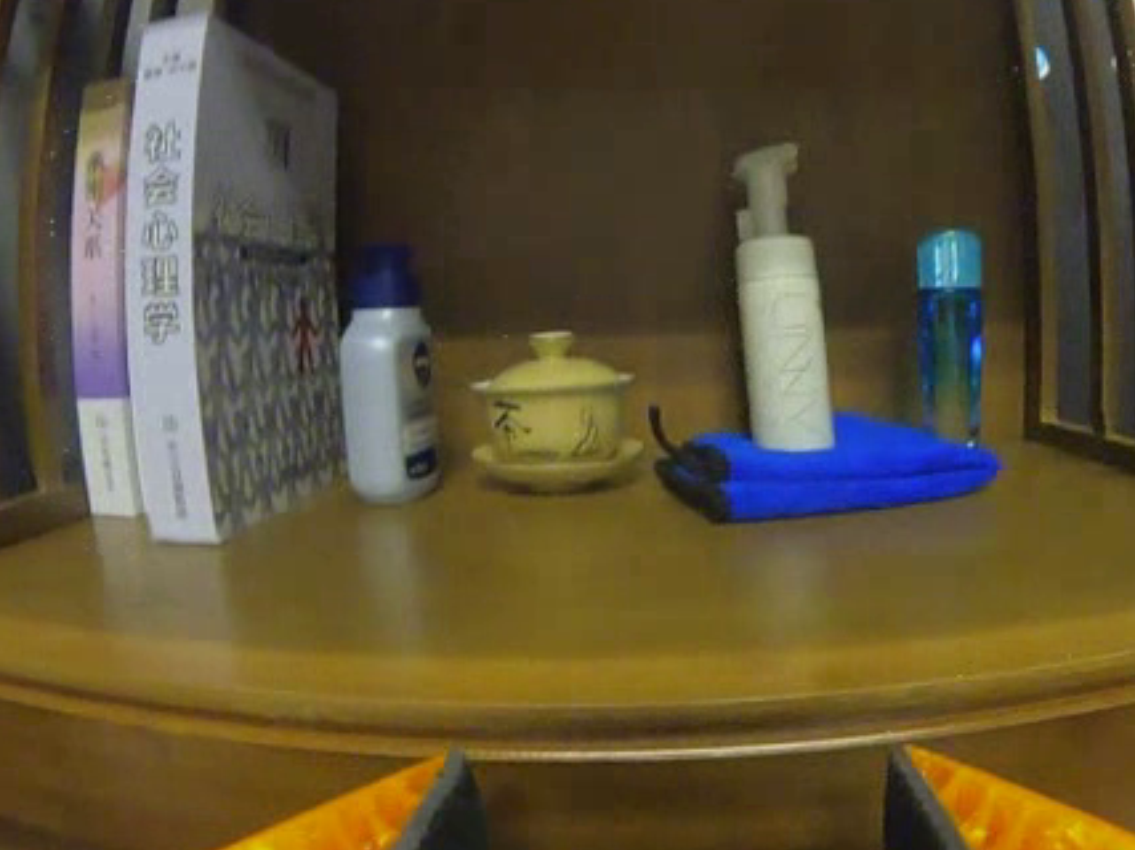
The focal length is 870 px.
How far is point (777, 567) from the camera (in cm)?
28.3
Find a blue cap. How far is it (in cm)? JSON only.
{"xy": [386, 277], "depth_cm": 44.9}
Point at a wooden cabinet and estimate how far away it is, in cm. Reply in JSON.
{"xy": [657, 203], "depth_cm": 55.8}
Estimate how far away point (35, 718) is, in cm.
15.7
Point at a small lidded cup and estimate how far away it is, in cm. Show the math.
Pixel: (554, 418)
Edges: (485, 413), (631, 413)
Size in the image = 631 - 485 = 146 px
Real size ~ 7.5 cm
Distance = focal length * real size / size in the image = 870 * 7.5 / 146 = 44.7 cm
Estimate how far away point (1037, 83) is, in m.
0.517
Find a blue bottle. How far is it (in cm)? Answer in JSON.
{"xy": [950, 328], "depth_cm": 49.4}
